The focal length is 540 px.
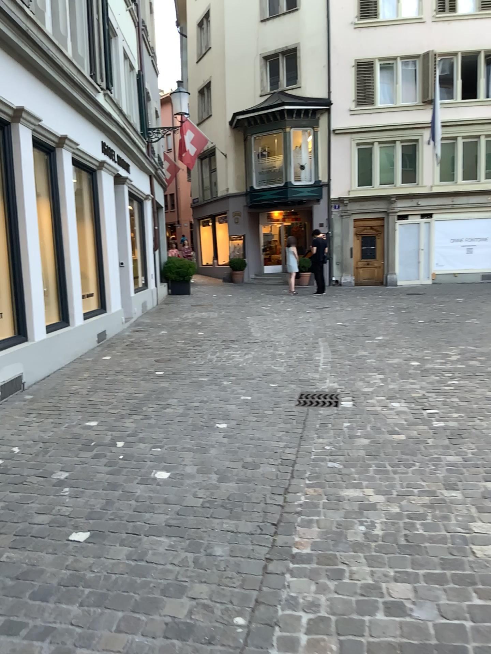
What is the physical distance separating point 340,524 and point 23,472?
1.87 meters

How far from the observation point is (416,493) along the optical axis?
2.85m

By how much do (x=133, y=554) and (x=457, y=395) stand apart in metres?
3.10

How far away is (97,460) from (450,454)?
2169mm

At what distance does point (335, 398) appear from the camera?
465cm

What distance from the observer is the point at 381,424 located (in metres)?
3.98

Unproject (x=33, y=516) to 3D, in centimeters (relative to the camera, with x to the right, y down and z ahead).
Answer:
(-105, 98, 271)

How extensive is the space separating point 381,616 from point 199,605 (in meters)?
0.66

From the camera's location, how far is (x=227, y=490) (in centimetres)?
298

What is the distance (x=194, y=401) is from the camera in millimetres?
4672

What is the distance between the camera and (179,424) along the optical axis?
13.4 ft

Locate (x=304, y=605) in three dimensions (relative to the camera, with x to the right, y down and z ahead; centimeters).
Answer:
(22, 106, 202)

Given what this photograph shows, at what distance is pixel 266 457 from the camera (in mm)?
3453

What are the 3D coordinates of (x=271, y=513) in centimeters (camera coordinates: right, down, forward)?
(13, 97, 272)

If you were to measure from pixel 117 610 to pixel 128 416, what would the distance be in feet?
7.64

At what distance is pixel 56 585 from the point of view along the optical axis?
2156mm

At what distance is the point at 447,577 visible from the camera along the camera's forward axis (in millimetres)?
2129
